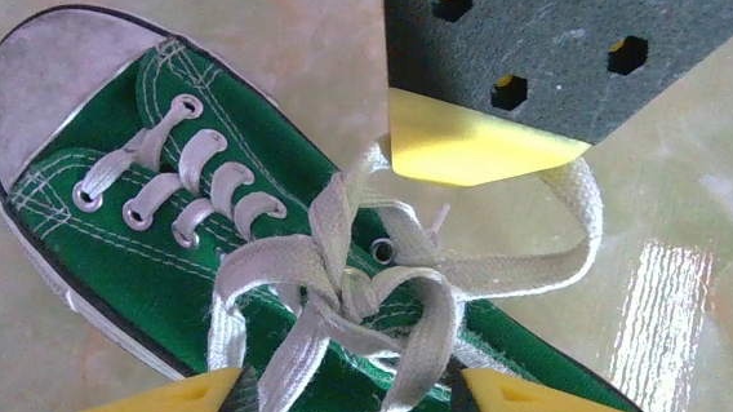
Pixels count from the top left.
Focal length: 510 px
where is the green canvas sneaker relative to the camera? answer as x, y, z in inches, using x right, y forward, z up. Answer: (-1.8, 5.5, -0.1)
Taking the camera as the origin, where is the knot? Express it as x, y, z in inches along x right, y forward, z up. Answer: (0.1, 4.0, -0.7)
